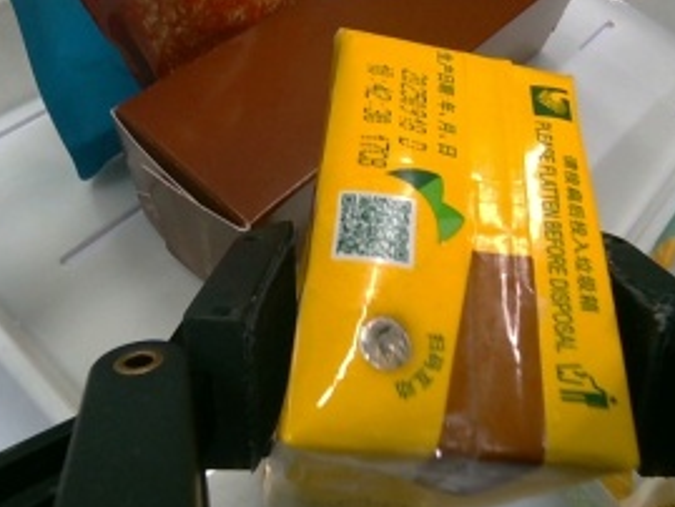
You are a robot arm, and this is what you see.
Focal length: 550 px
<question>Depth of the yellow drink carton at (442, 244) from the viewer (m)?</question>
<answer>0.062 m</answer>
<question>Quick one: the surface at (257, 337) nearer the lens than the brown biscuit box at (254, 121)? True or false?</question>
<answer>true</answer>
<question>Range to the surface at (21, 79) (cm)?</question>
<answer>19.9 cm</answer>
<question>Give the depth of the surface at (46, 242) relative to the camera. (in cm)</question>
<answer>17.9 cm</answer>
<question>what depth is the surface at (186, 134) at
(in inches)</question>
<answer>5.4 in</answer>
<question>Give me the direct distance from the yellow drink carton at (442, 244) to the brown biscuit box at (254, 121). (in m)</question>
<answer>0.092 m</answer>
